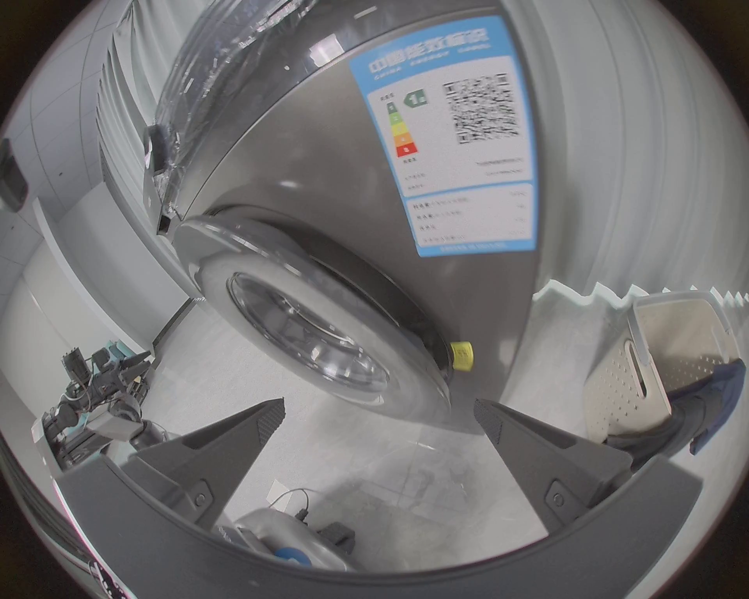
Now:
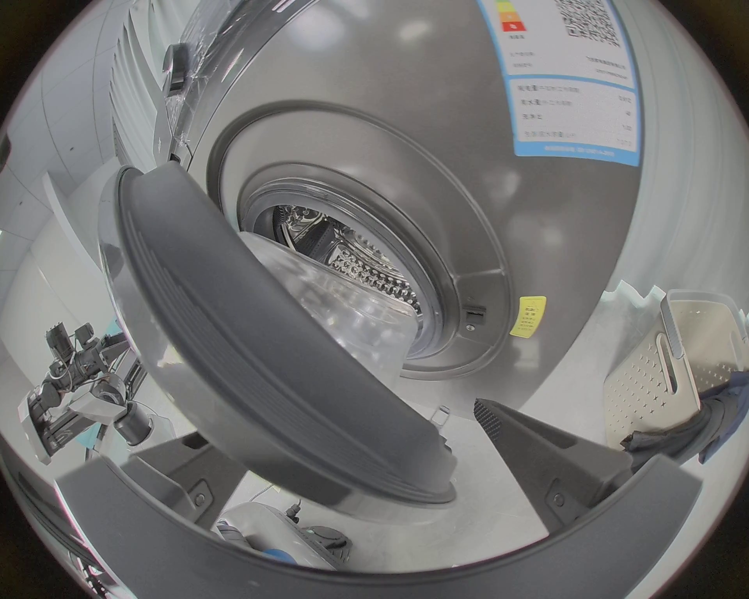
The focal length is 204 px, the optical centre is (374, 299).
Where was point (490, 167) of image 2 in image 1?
[402, 262]
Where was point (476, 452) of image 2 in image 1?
[461, 460]
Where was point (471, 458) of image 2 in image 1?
[457, 466]
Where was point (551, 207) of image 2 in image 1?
[454, 286]
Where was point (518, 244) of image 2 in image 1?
[436, 309]
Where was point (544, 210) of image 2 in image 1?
[449, 288]
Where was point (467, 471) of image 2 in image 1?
[454, 479]
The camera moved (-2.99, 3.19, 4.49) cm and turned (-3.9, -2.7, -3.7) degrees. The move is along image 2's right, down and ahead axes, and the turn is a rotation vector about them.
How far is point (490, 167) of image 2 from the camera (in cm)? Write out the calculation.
Match in image 1: (402, 262)
Lens distortion: too large to triangulate
Estimated depth ≈ 7.8 cm
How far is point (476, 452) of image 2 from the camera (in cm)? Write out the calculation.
Match in image 1: (461, 460)
Lens distortion: too large to triangulate
Estimated depth ≈ 41.1 cm
